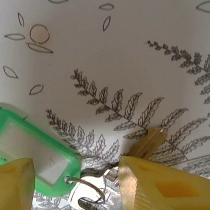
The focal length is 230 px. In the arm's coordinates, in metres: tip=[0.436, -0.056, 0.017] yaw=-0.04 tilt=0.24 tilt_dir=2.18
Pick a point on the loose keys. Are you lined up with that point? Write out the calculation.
Loose keys: pixel (90, 204)
Spot straight below the gripper: (78, 162)
Gap right in the image ~ 0.005 m
Gap up in the image ~ -0.022 m
Image right, in the arm's axes = (cos(yaw), sin(yaw)) = (cos(-0.04), sin(-0.04)) = (0.999, -0.040)
Image up, in the arm's axes = (-sin(yaw), cos(yaw)) = (0.040, 0.999)
Move = gap right * image right + gap up * image up = 0.005 * (0.999, -0.040) + (-0.022) * (0.040, 0.999) = (0.004, -0.022) m
Target = tip + move = (0.436, -0.056) + (0.004, -0.022) = (0.440, -0.078) m
Distance to move = sqrt(0.004**2 + (-0.022)**2) = 0.022 m
Lined up (within 0.02 m)? 0.022 >= 0.02, so no
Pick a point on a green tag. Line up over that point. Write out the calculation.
Green tag: pixel (26, 145)
Spot straight below the gripper: (78, 162)
Gap right in the image ~ -0.022 m
Gap up in the image ~ 0.007 m
Image right, in the arm's axes = (cos(yaw), sin(yaw)) = (cos(-0.04), sin(-0.04)) = (0.999, -0.040)
Image up, in the arm's axes = (-sin(yaw), cos(yaw)) = (0.040, 0.999)
Move = gap right * image right + gap up * image up = -0.022 * (0.999, -0.040) + 0.007 * (0.040, 0.999) = (-0.022, 0.008) m
Target = tip + move = (0.436, -0.056) + (-0.022, 0.008) = (0.414, -0.048) m
Distance to move = sqrt((-0.022)**2 + 0.008**2) = 0.023 m
Lined up already (within 0.02 m)? 0.023 >= 0.02, so no
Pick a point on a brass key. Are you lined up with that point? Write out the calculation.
Brass key: pixel (148, 140)
Spot straight below the gripper: (78, 162)
Gap right in the image ~ 0.028 m
Gap up in the image ~ 0.012 m
Image right, in the arm's axes = (cos(yaw), sin(yaw)) = (cos(-0.04), sin(-0.04)) = (0.999, -0.040)
Image up, in the arm's axes = (-sin(yaw), cos(yaw)) = (0.040, 0.999)
Move = gap right * image right + gap up * image up = 0.028 * (0.999, -0.040) + 0.012 * (0.040, 0.999) = (0.028, 0.011) m
Target = tip + move = (0.436, -0.056) + (0.028, 0.011) = (0.464, -0.045) m
Distance to move = sqrt(0.028**2 + 0.011**2) = 0.030 m
Lined up (within 0.02 m)? 0.030 >= 0.02, so no
